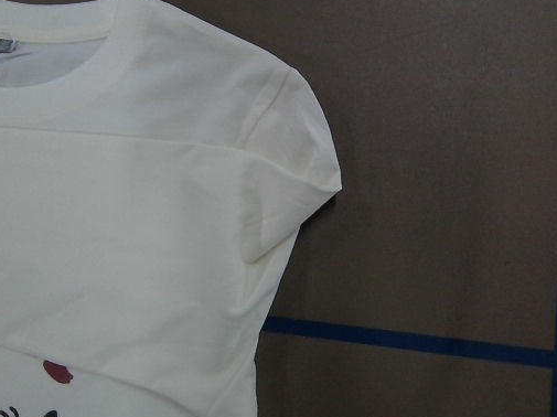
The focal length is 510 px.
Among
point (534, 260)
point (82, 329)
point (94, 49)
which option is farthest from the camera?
point (94, 49)

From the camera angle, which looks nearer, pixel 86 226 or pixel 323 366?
pixel 323 366

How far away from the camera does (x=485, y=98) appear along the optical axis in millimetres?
314

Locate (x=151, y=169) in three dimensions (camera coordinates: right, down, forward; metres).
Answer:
(-0.083, -0.026, 0.333)

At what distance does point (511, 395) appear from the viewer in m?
0.295

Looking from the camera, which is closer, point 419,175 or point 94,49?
point 419,175

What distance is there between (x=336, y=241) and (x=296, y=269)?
31 mm

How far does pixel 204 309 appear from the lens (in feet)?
1.043

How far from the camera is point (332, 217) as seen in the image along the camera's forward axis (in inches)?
12.51

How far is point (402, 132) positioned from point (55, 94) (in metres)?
0.234

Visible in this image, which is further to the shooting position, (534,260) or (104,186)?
(104,186)

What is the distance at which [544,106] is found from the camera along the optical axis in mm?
309

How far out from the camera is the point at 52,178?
1.115 ft

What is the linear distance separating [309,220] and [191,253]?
0.078m

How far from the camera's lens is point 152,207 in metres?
0.330

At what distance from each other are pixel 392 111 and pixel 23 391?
29.3 cm

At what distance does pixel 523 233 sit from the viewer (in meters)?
0.303

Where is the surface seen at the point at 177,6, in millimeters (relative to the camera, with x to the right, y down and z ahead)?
(-69, -138, 346)

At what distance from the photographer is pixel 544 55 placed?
12.30 inches

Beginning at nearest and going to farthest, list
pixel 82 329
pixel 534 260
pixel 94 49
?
pixel 534 260
pixel 82 329
pixel 94 49

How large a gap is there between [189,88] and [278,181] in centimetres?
8.7

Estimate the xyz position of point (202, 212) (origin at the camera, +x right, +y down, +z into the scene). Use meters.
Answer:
(-0.049, 0.002, 0.327)

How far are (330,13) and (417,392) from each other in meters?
0.242
